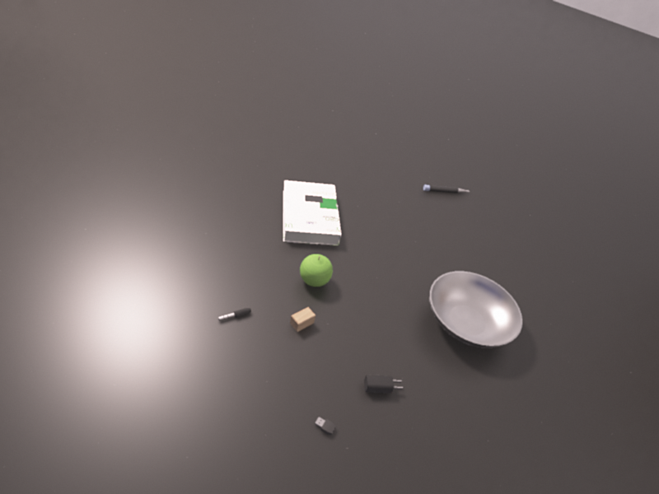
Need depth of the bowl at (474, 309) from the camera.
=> 39.3 inches
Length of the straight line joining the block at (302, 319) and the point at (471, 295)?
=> 14.8 inches
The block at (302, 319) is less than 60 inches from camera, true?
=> yes
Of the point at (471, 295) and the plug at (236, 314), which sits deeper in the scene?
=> the point at (471, 295)
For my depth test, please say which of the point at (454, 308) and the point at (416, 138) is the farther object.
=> the point at (416, 138)
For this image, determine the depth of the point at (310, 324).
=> 35.6 inches
